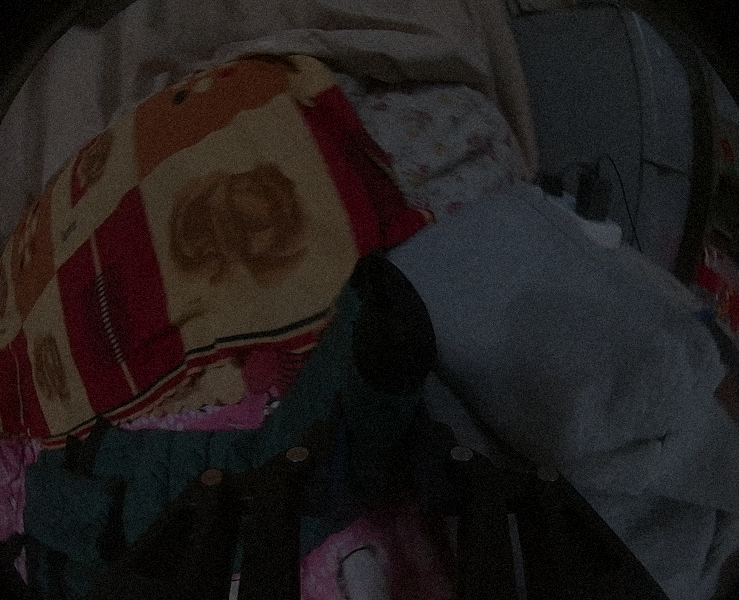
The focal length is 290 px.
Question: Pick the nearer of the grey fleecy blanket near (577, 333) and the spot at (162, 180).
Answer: From the camera's viewpoint, the closer of the grey fleecy blanket near (577, 333) and the spot at (162, 180) is the grey fleecy blanket near (577, 333).

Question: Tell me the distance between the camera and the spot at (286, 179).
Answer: The estimated depth of the spot at (286, 179) from the camera is 262 millimeters.

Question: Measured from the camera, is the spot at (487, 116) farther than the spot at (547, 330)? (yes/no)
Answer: Yes

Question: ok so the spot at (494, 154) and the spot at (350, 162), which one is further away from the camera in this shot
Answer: Between the spot at (350, 162) and the spot at (494, 154), the one that lies farther from the camera is the spot at (494, 154).

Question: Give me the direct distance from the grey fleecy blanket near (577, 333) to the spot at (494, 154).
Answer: Measured in 3D, the distance from the grey fleecy blanket near (577, 333) to the spot at (494, 154) is 370 millimeters.

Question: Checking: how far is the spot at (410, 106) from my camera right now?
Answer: In camera coordinates, the spot at (410, 106) has a depth of 329 millimeters.

